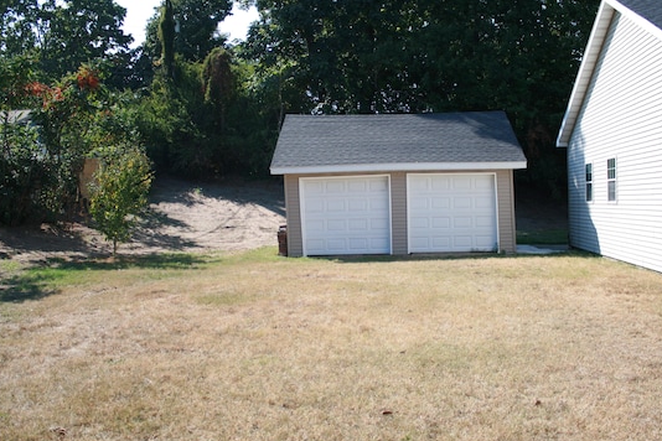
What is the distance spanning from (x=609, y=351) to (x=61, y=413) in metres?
5.11

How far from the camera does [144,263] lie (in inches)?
545

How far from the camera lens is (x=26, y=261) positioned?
13287mm

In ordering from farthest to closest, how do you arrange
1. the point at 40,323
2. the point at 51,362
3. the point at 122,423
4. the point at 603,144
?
1. the point at 603,144
2. the point at 40,323
3. the point at 51,362
4. the point at 122,423

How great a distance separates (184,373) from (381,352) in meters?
1.97

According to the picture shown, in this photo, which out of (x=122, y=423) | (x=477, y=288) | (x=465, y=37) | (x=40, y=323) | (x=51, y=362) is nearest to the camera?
(x=122, y=423)

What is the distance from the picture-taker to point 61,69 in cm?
3875

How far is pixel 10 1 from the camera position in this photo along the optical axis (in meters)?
39.5

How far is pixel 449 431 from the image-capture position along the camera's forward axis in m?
4.11

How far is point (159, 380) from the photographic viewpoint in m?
5.24

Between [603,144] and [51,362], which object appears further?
[603,144]

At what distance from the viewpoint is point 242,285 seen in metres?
10.3

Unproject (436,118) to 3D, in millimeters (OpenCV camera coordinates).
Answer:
(3243, -3127, 17765)

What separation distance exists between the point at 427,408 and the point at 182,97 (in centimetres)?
2386

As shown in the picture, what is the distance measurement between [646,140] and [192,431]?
35.0ft

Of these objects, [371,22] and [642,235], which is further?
[371,22]

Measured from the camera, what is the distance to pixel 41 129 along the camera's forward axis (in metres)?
15.8

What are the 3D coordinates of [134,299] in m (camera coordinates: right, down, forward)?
(-3.07, 1.23, 9.11)

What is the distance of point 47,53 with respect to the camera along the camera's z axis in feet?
130

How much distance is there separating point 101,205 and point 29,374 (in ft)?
30.2

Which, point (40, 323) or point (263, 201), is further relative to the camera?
point (263, 201)

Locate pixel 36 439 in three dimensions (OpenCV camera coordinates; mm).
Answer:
(-2066, 1536, 4098)

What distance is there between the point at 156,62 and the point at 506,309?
26191mm
